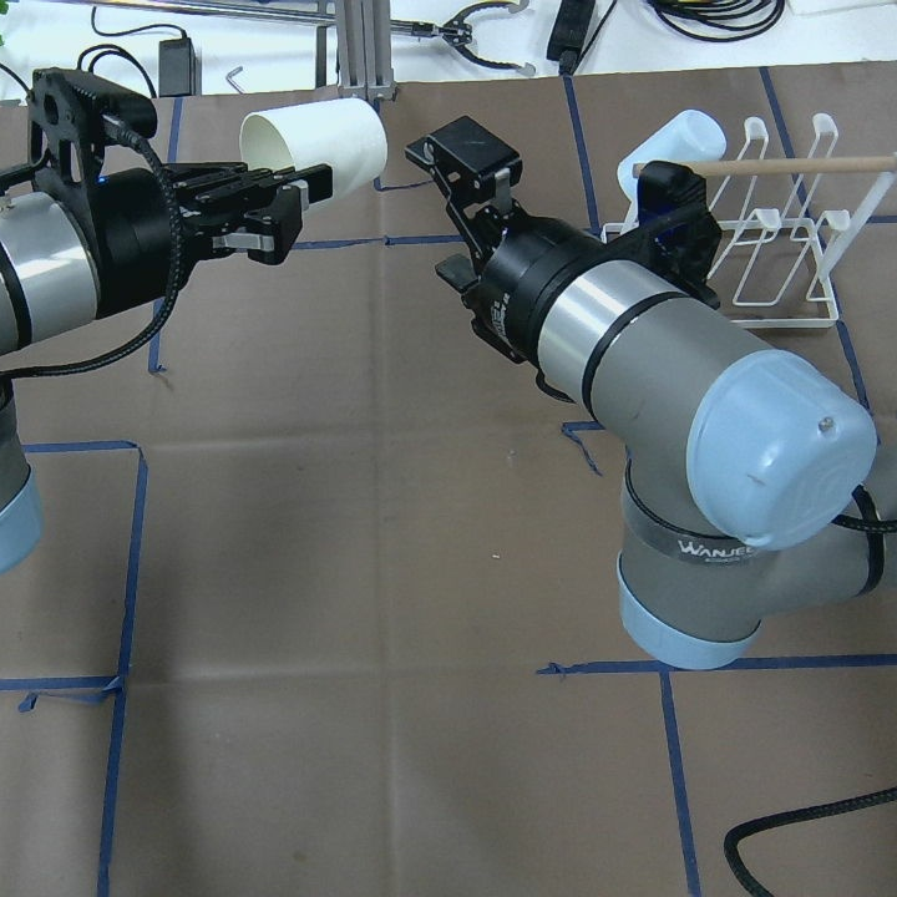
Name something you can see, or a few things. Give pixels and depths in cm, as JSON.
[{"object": "black power adapter", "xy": [180, 61], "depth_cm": 121.6}]
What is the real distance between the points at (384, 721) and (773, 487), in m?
0.500
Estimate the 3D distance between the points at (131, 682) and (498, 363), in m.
0.479
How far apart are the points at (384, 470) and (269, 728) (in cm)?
26.7
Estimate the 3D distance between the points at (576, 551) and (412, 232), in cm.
40.5
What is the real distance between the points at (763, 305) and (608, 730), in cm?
47.6
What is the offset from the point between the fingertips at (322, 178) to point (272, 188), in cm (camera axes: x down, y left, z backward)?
2.0, 2.9, 4.4
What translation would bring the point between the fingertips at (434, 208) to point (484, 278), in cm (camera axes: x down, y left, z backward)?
6.8, -1.9, 10.4
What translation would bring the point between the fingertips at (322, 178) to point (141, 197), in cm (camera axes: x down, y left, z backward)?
4.4, 9.4, 10.9
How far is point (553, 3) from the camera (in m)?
1.224
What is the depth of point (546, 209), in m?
0.988
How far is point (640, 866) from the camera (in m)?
0.713
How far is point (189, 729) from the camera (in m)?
0.775
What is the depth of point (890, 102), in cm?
102.9
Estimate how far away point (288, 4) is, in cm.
123.8
